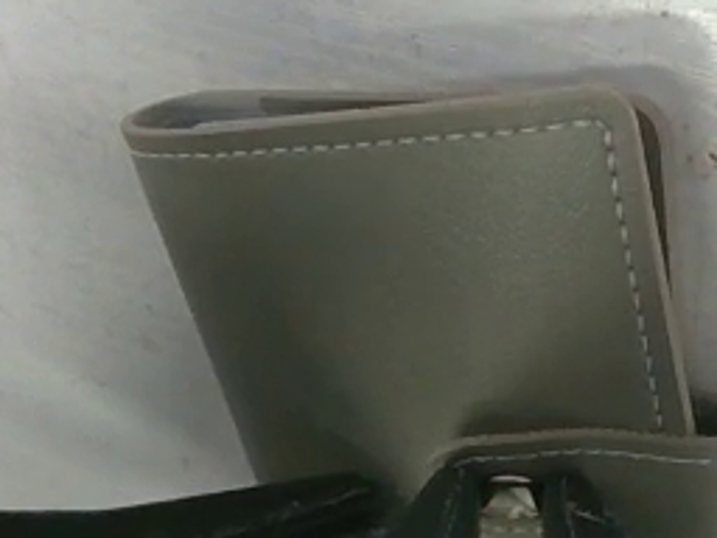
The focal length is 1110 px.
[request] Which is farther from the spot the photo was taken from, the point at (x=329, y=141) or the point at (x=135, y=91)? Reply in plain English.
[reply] Between the point at (x=329, y=141) and the point at (x=135, y=91), the one lying at greater depth is the point at (x=135, y=91).
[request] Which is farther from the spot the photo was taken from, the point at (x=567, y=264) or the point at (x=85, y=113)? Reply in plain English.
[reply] Between the point at (x=567, y=264) and the point at (x=85, y=113), the one lying at greater depth is the point at (x=85, y=113).
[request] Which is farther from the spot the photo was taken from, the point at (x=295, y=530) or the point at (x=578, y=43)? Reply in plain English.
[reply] Between the point at (x=295, y=530) and the point at (x=578, y=43), the one lying at greater depth is the point at (x=295, y=530).
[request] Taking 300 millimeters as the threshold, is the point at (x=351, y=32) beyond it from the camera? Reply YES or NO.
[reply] NO
